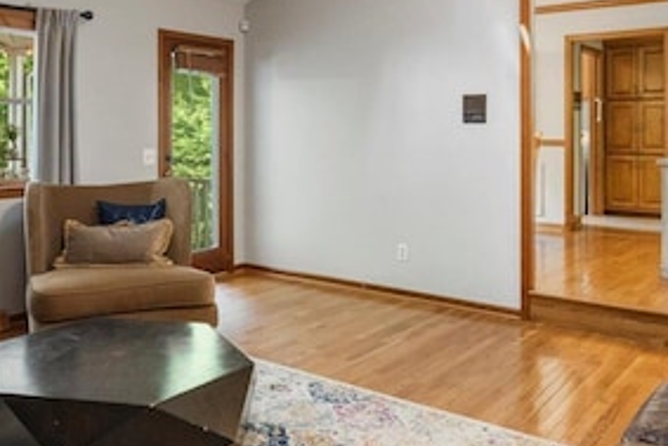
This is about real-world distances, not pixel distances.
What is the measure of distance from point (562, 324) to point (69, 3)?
4027 mm

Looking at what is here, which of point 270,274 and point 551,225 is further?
point 551,225

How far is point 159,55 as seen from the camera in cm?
544

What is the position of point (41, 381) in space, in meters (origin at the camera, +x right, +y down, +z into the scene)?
(-1.08, 0.59, 2.50)

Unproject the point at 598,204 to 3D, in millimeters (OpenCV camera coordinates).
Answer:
(3239, -308, 9842)

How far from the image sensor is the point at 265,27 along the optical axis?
20.4 feet

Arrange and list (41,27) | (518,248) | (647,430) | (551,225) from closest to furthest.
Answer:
(647,430) < (41,27) < (518,248) < (551,225)

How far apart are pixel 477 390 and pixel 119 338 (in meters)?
1.83

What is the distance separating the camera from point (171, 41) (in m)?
5.54

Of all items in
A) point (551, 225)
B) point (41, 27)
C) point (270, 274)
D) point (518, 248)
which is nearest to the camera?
point (41, 27)

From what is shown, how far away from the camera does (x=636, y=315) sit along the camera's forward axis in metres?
4.95

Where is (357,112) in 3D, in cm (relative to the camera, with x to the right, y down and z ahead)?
(17, -91, 577)

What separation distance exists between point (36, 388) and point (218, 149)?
404 cm

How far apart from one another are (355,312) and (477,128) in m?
1.57

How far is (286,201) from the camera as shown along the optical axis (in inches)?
247

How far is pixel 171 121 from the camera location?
221 inches

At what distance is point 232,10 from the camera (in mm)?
6161

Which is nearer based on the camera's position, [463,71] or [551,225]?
[463,71]

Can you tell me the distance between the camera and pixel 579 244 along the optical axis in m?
7.93

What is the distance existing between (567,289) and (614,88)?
507 cm

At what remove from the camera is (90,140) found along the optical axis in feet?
16.1

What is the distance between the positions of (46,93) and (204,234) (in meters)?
2.21
